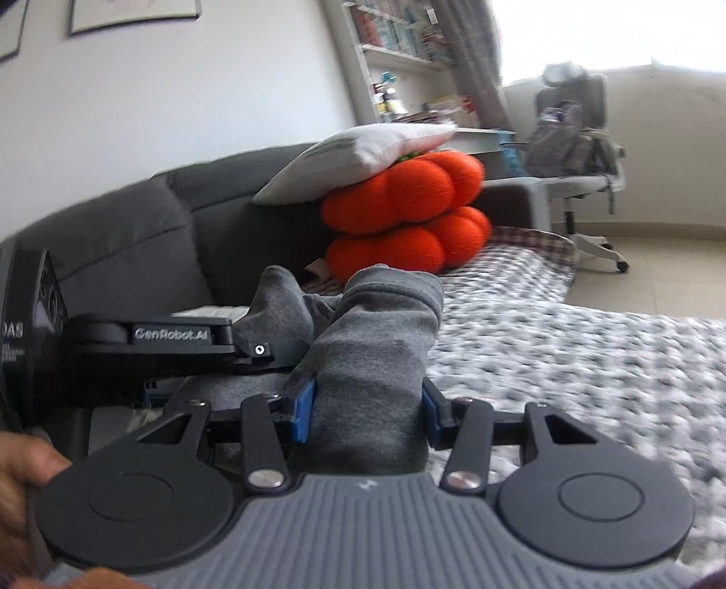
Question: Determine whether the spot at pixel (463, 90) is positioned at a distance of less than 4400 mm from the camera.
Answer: yes

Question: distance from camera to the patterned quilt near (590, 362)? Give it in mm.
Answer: The patterned quilt near (590, 362) sits about 263 mm away.

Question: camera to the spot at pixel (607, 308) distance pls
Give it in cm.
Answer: Depth: 103.2 cm.

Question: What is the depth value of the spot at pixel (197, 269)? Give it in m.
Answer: Roughly 0.684 m.

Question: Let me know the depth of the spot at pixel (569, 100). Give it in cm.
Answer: The camera is 124.3 cm from the spot at pixel (569, 100).

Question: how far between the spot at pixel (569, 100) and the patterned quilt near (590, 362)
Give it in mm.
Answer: I get 1666 mm.

